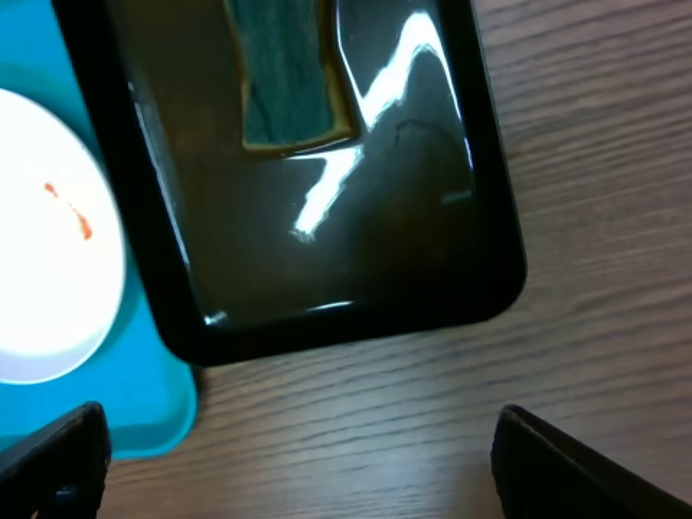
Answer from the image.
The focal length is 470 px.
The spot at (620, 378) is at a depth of 26 centimeters.
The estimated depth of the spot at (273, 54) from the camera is 21 centimeters.
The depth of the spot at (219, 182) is 26 centimeters.
